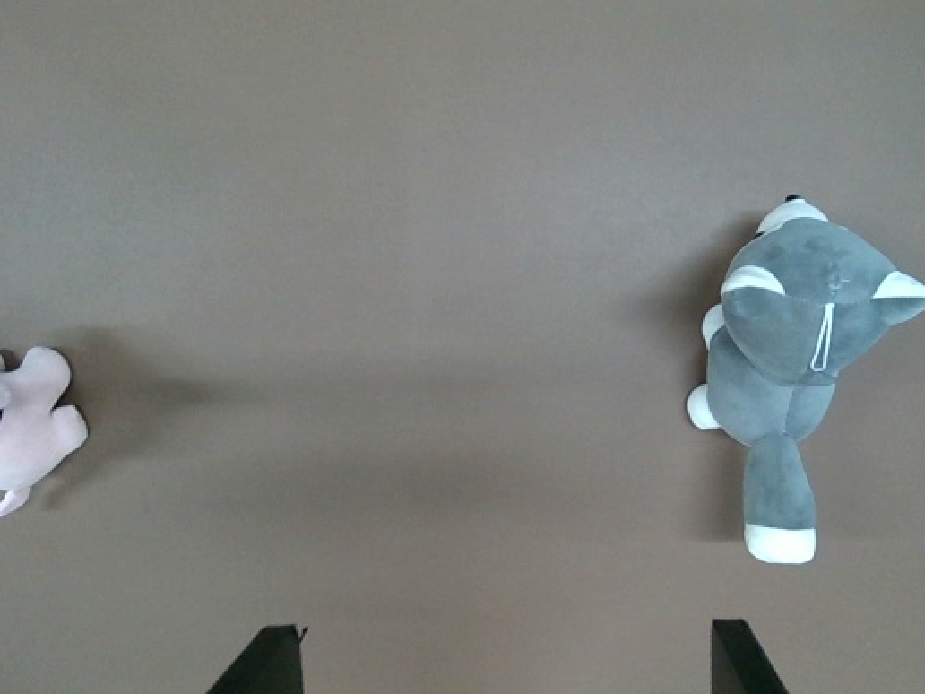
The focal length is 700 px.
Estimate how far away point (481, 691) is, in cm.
65.8
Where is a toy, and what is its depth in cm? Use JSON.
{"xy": [24, 434], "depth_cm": 56.3}
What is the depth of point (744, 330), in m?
0.478
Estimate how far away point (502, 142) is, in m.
0.585
